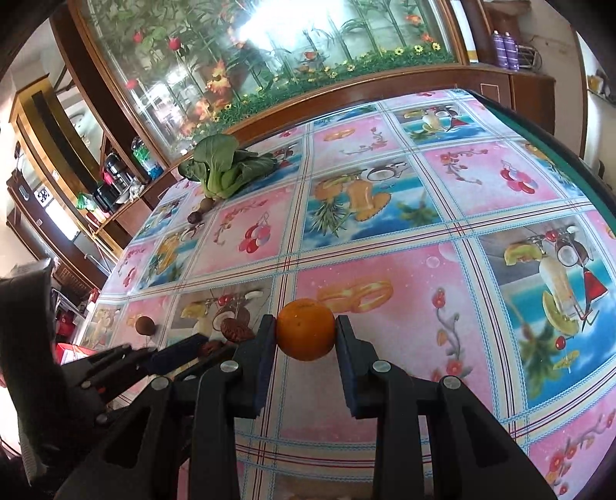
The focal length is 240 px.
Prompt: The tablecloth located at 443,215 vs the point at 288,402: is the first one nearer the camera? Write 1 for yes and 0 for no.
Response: 0

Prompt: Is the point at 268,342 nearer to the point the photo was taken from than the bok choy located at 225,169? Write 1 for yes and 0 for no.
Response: 1

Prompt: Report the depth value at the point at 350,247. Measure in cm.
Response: 19

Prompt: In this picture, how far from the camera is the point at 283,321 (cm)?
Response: 11

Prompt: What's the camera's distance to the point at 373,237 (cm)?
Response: 18

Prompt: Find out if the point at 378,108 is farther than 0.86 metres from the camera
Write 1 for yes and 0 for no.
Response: 0

